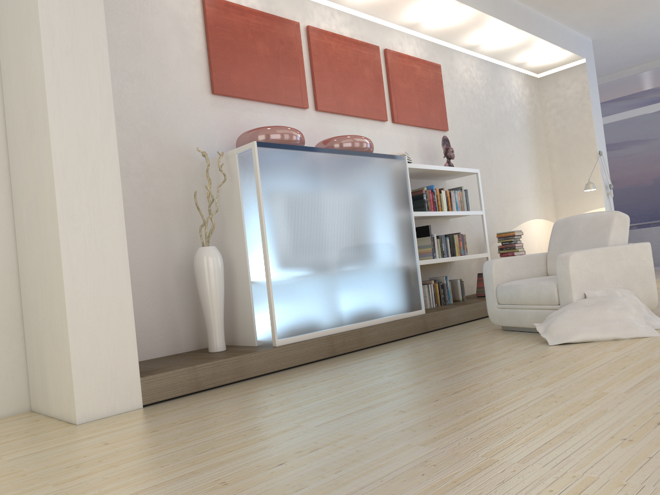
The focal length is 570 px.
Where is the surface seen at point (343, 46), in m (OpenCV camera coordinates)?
(0.13, -1.96, 5.58)

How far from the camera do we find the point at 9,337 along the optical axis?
3.34 metres

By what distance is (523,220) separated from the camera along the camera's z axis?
784cm

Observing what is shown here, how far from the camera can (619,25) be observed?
7.98 m

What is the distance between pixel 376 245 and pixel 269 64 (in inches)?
71.3

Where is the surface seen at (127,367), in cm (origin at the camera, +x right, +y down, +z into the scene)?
(-109, 65, 307)

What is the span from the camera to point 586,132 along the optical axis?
819cm

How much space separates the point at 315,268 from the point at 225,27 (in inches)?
83.3

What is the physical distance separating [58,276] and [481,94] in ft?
19.7

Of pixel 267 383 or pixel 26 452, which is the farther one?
pixel 267 383

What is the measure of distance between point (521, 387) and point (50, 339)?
2.43 metres

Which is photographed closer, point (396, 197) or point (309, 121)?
point (396, 197)

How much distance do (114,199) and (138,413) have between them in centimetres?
115

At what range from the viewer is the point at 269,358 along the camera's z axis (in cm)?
373

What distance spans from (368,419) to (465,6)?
5069 millimetres

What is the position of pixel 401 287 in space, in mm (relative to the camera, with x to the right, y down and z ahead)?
(603, 333, 4799)

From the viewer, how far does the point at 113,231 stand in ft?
10.2

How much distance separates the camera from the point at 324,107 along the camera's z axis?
5309 mm

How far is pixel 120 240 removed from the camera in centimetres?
312

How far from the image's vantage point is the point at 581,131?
27.1ft

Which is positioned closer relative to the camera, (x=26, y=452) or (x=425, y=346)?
(x=26, y=452)

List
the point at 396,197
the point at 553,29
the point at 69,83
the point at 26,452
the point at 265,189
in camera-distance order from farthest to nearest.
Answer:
the point at 553,29 → the point at 396,197 → the point at 265,189 → the point at 69,83 → the point at 26,452

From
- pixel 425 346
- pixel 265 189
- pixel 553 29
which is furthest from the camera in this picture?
pixel 553 29
